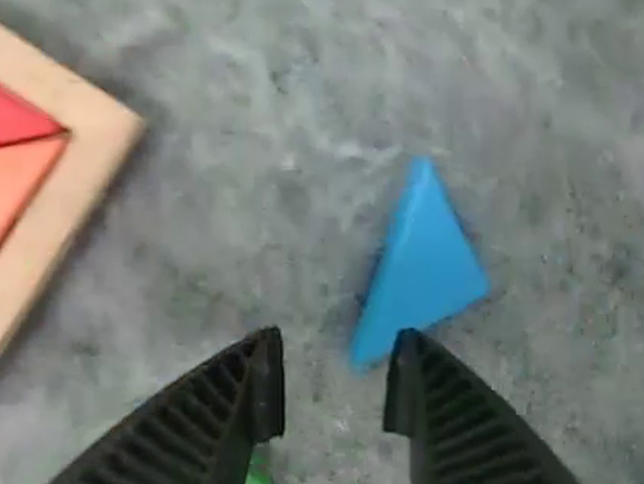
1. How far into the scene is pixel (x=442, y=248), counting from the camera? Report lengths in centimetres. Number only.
14.9
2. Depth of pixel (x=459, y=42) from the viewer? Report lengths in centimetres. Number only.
15.4
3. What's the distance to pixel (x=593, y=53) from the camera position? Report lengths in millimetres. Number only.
157
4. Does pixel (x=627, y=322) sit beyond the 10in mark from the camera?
no
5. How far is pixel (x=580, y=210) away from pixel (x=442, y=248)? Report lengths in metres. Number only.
0.036
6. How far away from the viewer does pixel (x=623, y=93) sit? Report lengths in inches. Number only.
6.2
